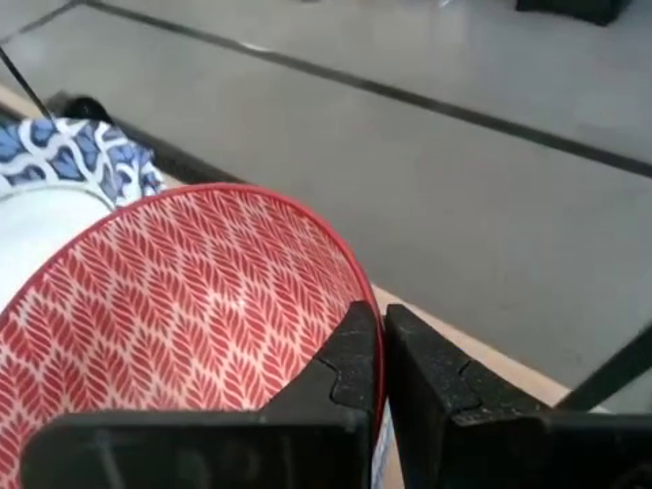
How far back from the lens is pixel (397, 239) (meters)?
1.47 metres
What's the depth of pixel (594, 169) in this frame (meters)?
1.62 metres
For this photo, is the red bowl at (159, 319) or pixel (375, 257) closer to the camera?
The red bowl at (159, 319)
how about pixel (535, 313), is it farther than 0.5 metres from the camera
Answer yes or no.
Yes
